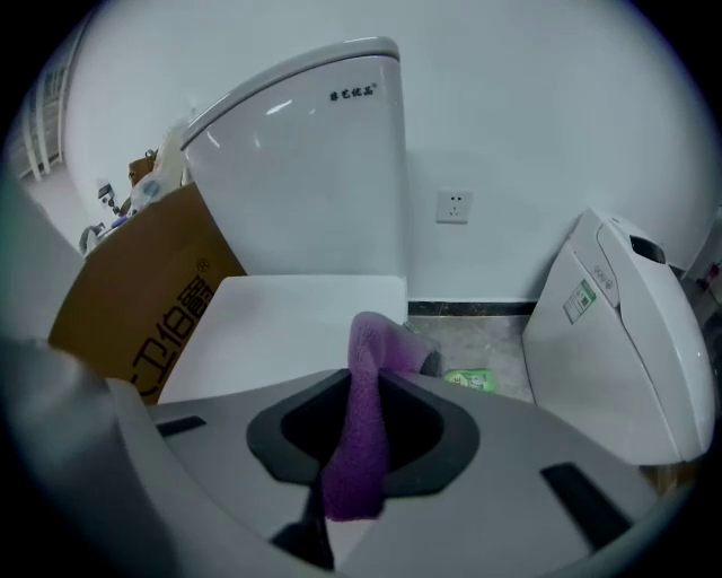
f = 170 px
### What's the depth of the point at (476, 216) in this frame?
36.7 cm.

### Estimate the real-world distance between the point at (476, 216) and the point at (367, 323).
43.1 cm.

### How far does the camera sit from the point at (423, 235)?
43.5 cm.

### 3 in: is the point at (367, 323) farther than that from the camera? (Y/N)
Y.

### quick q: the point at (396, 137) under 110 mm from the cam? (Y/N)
N.

